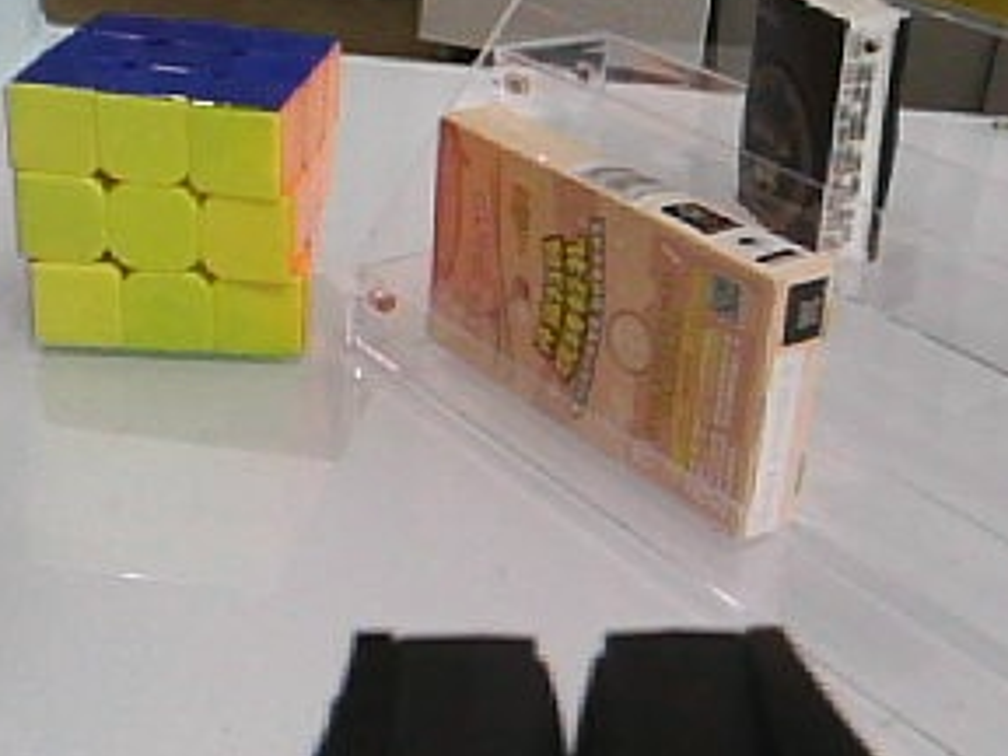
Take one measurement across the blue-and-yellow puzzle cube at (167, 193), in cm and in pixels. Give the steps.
Actual size ≈ 11.6 cm
Edge pixels: (159, 351), (177, 23)
Size in pixels = sqrt((177 - 159)^2 + (351 - 23)^2) = 328 px
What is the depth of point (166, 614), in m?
0.446
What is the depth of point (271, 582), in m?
0.464
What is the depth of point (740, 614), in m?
0.467
